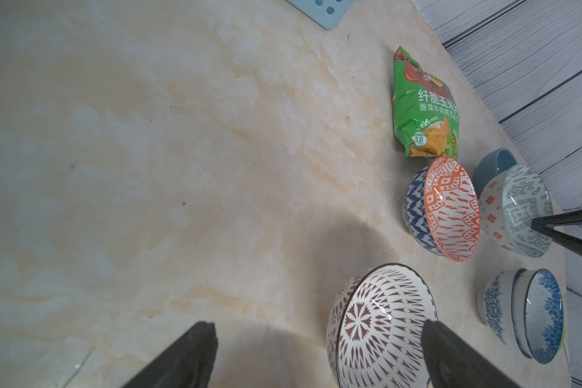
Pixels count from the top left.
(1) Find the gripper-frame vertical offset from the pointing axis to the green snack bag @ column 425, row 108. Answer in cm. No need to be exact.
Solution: Go 6 cm up.
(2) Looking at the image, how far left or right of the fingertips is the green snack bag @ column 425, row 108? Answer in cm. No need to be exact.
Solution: That's 15 cm to the right.
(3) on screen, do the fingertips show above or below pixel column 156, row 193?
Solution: The fingertips appear below pixel column 156, row 193 in the camera image.
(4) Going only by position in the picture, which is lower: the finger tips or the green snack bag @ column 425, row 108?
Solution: In the picture, the finger tips appear lower than the green snack bag @ column 425, row 108.
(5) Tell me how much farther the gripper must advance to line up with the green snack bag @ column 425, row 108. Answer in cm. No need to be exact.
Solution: That'd be 24 cm.
